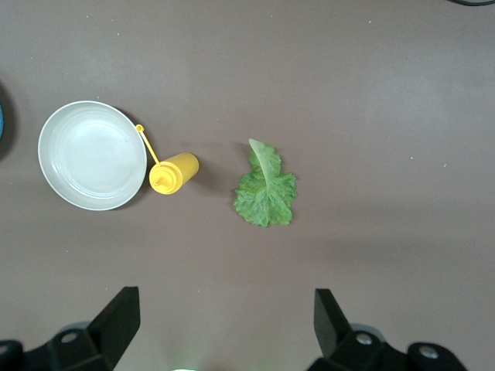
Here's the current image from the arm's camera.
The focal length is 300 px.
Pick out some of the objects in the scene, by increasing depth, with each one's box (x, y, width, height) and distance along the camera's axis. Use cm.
1. yellow plastic bottle: [135, 124, 64, 71], 41.2 cm
2. green lettuce leaf: [234, 139, 63, 88], 54.7 cm
3. white plate: [38, 101, 109, 109], 55.4 cm

